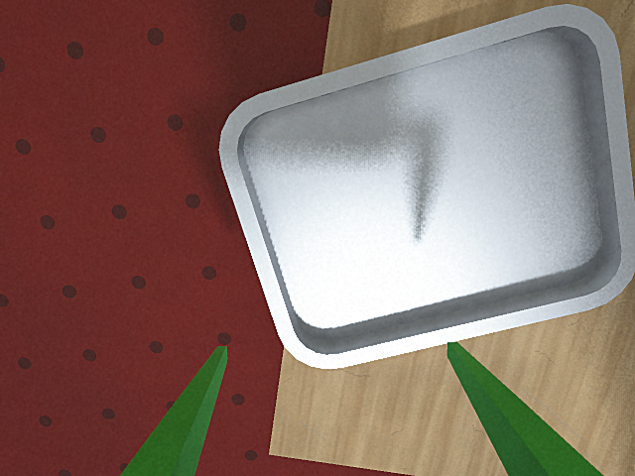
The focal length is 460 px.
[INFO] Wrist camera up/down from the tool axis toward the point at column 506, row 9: up
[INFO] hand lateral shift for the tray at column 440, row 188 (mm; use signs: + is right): 49
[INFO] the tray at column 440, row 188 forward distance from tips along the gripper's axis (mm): 51
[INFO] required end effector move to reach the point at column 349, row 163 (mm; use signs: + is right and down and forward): [8, -63, 53]
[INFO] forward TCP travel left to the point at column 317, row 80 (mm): 39
